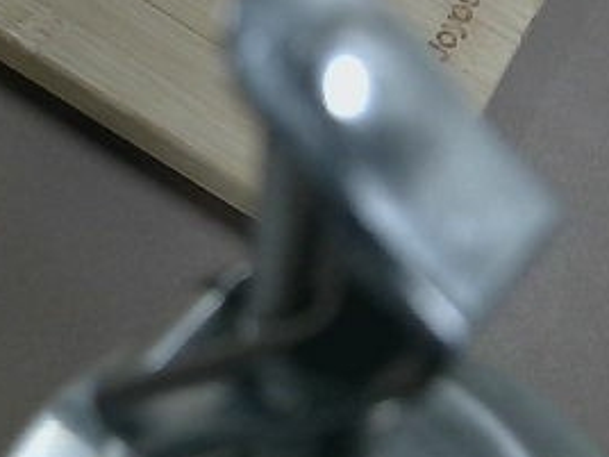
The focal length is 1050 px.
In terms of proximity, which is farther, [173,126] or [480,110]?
[480,110]

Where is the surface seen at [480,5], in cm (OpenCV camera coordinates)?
(6.3, -8.1, 39.3)

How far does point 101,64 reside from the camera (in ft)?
1.12

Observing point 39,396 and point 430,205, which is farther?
point 39,396

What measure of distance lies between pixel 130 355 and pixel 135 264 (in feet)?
0.10

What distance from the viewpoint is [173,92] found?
346 mm

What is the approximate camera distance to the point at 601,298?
381 mm

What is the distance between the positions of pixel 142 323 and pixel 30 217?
5.0cm

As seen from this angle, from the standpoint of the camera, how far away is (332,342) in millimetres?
142

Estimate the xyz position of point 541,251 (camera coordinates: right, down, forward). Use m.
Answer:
(0.081, 0.008, 0.378)

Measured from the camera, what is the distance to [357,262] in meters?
0.13

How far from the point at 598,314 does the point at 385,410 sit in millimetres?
246

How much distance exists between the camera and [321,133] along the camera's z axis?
130 mm

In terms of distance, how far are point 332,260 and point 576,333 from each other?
0.840ft

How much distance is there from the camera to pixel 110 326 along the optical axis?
1.075ft

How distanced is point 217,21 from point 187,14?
0.034ft

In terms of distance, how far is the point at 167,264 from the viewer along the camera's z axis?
0.34m

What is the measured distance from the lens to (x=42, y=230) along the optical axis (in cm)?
33.2

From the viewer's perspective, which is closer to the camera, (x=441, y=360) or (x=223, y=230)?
(x=441, y=360)

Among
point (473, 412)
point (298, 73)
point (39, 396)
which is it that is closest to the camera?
point (298, 73)

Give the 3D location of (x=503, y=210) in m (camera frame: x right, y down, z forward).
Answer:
(0.025, -0.002, 0.142)

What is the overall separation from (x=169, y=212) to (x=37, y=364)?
67 millimetres

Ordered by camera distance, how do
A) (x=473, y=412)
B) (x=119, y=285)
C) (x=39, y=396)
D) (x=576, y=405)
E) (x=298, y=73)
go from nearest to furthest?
(x=298, y=73), (x=473, y=412), (x=39, y=396), (x=119, y=285), (x=576, y=405)
